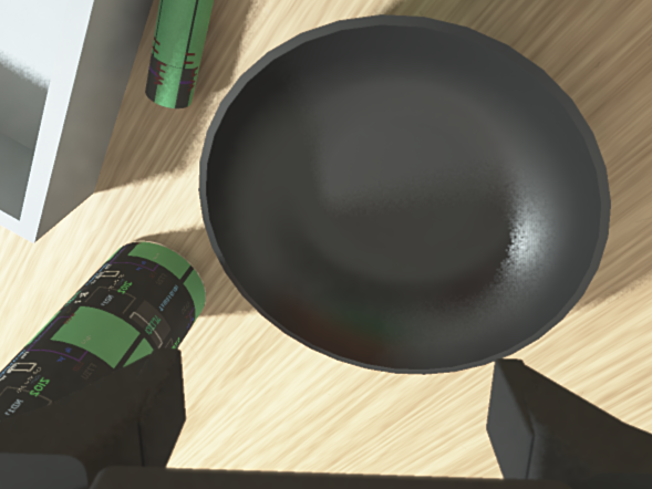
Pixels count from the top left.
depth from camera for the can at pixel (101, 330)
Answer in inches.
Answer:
9.2 inches
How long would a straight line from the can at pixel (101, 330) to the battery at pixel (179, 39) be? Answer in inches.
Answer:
4.6 inches
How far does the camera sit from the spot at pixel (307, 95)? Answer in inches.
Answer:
8.5 inches
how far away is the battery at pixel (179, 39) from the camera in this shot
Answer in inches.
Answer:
8.3 inches
